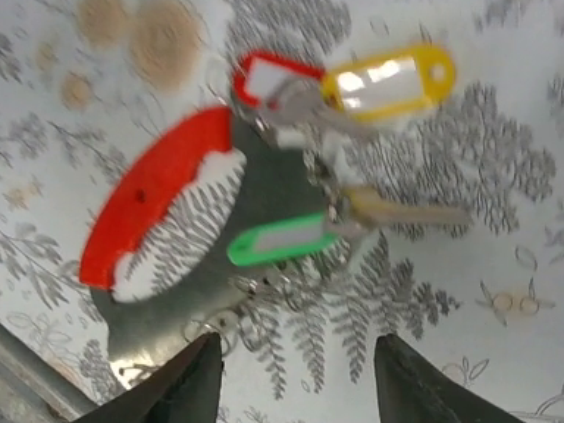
Q1. Need to move the gripper away from the yellow tag near [406, 81] — which way sideways should it go?
1. right 2. left
A1. 2. left

Q2. So in this shot, is the green tag near [294, 237] right or left of the yellow tag near [406, 81]?
1. right 2. left
A2. 2. left

Q3. In this photo, would you say the green tag near [294, 237] is down or up from the yellow tag near [406, 81]?
1. up 2. down
A3. 2. down

